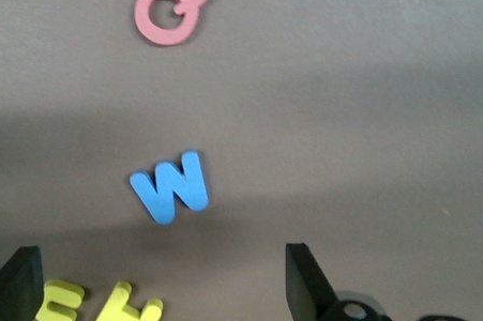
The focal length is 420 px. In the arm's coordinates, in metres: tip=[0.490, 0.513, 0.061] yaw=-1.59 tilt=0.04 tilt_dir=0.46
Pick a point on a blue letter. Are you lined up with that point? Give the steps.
Blue letter: pixel (187, 186)
Where the gripper would land: (172, 204)
Gap right in the image ≈ 0.008 m
Gap up in the image ≈ 0.009 m
Image right, in the arm's axes = (cos(yaw), sin(yaw)) = (cos(-1.59), sin(-1.59)) = (-0.019, -1.000)
Image up, in the arm's axes = (-sin(yaw), cos(yaw)) = (1.000, -0.019)
Move = gap right · image right + gap up · image up = 0.008 · (-0.019, -1.000) + 0.009 · (1.000, -0.019) = (0.009, -0.008) m
Target = tip + move = (0.490, 0.513) + (0.009, -0.008) = (0.499, 0.505) m
Length of the move = √(0.009² + (-0.008)²) = 0.012 m
Lined up (within 0.02 m)? 0.012 < 0.02, so yes
